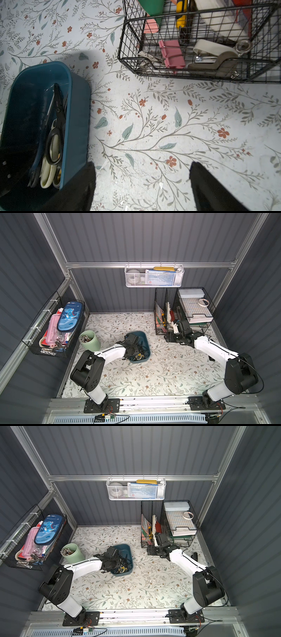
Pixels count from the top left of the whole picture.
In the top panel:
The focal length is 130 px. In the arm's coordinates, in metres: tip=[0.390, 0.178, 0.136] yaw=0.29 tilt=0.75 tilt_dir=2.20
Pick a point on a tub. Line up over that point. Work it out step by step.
Tub: pixel (77, 122)
Spot straight below the gripper: (167, 147)
Gap right in the picture ≈ -0.149 m
Gap up in the picture ≈ 0.037 m
Picture right, in the arm's axes = (cos(yaw), sin(yaw)) = (cos(0.29), sin(0.29)) = (0.958, 0.286)
Picture up, in the arm's axes = (-sin(yaw), cos(yaw)) = (-0.286, 0.958)
Move = gap right * picture right + gap up * picture up = -0.149 * (0.958, 0.286) + 0.037 * (-0.286, 0.958) = (-0.153, -0.007) m
New position = tip + move = (0.390, 0.178) + (-0.153, -0.007) = (0.237, 0.171) m
Distance to move = sqrt((-0.153)^2 + (-0.007)^2) = 0.153 m
Lined up already (within 0.02 m)? 0.153 >= 0.02, so no
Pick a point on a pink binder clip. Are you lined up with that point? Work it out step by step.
Pink binder clip: pixel (172, 53)
Spot straight below the gripper: (167, 147)
Gap right in the picture ≈ 0.018 m
Gap up in the picture ≈ 0.142 m
Picture right, in the arm's axes = (cos(yaw), sin(yaw)) = (cos(0.29), sin(0.29)) = (0.958, 0.286)
Picture up, in the arm's axes = (-sin(yaw), cos(yaw)) = (-0.286, 0.958)
Move = gap right * picture right + gap up * picture up = 0.018 * (0.958, 0.286) + 0.142 * (-0.286, 0.958) = (-0.023, 0.141) m
New position = tip + move = (0.390, 0.178) + (-0.023, 0.141) = (0.367, 0.319) m
Distance to move = sqrt((-0.023)^2 + 0.141^2) = 0.143 m
Lined up (within 0.02 m)? 0.143 >= 0.02, so no
